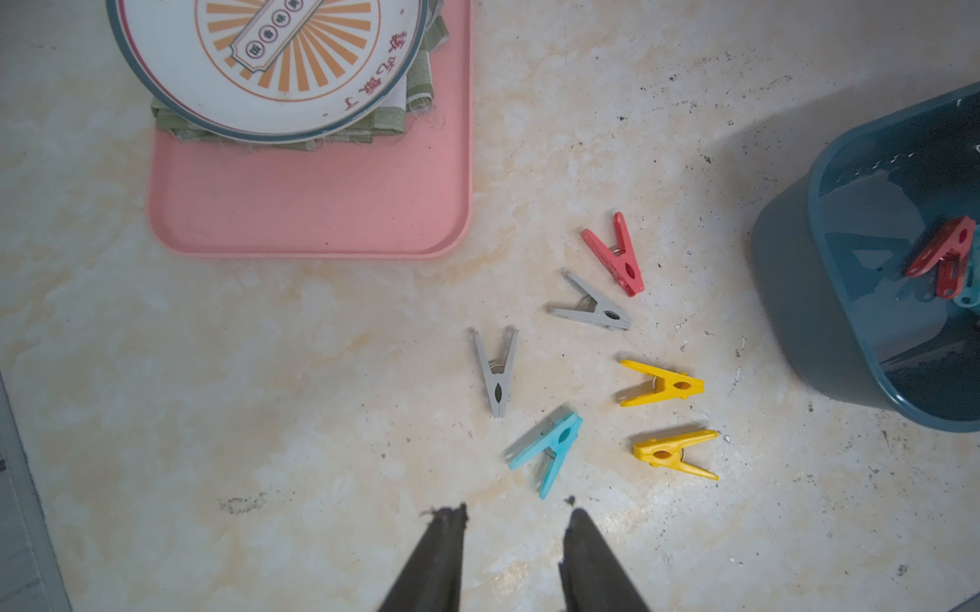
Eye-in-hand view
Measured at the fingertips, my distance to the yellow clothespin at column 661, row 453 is 17.5 centimeters.
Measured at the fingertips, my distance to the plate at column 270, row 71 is 29.9 centimeters.
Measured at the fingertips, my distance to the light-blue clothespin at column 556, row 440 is 13.3 centimeters.
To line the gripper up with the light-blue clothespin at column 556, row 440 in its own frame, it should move 3.6 centimeters to the right and 7.6 centimeters down.
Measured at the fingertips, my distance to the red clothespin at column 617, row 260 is 18.3 centimeters.
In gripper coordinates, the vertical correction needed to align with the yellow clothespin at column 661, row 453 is 8.9 centimeters down.
